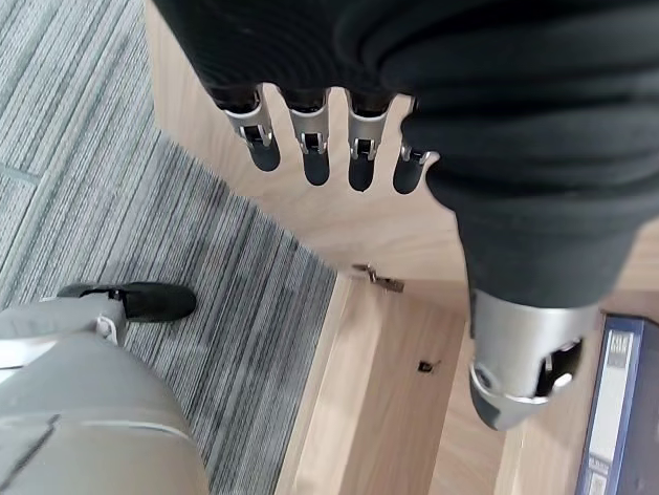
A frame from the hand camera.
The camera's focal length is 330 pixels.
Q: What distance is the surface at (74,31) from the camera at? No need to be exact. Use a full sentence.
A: Relative to the camera, the surface at (74,31) sits at a depth of 0.54 m.
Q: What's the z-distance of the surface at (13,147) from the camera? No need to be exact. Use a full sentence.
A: The scene depth at the surface at (13,147) is 0.50 m.
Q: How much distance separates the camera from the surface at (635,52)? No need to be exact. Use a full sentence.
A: The surface at (635,52) lies at roughly 0.04 m from the camera.
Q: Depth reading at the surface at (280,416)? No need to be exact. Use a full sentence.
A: From the lens, the surface at (280,416) is about 0.64 m away.
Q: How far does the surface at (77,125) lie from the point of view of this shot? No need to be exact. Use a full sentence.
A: The depth of the surface at (77,125) is 0.53 m.
